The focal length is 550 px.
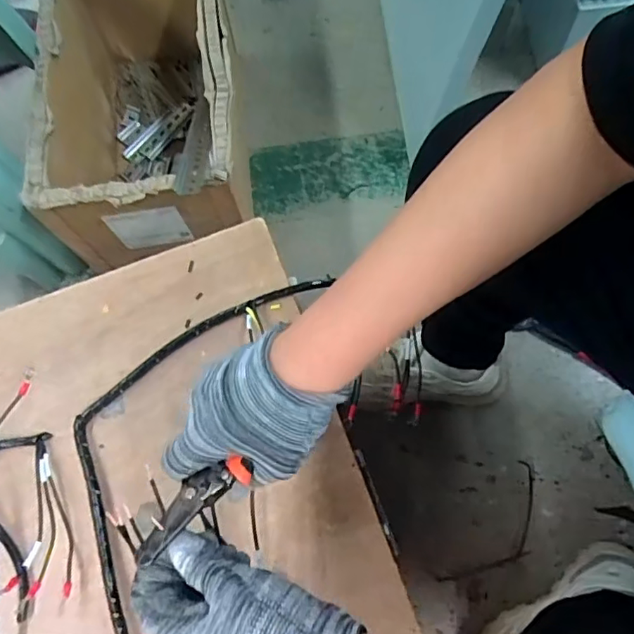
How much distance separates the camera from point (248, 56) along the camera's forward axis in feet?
3.29

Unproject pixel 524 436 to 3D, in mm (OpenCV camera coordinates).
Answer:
(290, 167, 772)

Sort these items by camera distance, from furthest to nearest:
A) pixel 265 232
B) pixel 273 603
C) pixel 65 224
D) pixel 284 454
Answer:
pixel 65 224, pixel 265 232, pixel 284 454, pixel 273 603

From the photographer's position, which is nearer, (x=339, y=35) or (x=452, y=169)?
(x=452, y=169)

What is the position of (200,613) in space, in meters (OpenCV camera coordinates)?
(-0.066, 0.169, 0.321)

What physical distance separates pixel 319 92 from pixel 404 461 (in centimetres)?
66.0

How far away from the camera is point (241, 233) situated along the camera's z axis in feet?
1.85

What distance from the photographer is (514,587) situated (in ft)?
2.32

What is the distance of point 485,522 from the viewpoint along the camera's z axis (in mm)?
730

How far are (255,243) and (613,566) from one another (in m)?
0.55

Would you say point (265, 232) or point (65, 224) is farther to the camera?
point (65, 224)

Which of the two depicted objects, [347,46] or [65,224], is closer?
[65,224]

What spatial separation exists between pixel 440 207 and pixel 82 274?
71.2 cm

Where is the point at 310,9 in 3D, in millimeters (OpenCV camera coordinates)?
(-13, -612, 1081)

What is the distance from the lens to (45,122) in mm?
674

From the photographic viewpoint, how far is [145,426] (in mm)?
511

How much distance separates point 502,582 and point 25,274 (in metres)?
0.80

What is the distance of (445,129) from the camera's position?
1.440 ft

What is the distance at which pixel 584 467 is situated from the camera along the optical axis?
0.75 m

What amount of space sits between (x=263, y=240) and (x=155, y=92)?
1.863ft

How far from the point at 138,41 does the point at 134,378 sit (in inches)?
27.80

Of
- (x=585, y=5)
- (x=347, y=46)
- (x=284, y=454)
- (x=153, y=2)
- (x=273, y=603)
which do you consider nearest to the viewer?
(x=273, y=603)

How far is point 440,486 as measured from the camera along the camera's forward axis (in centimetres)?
75.0
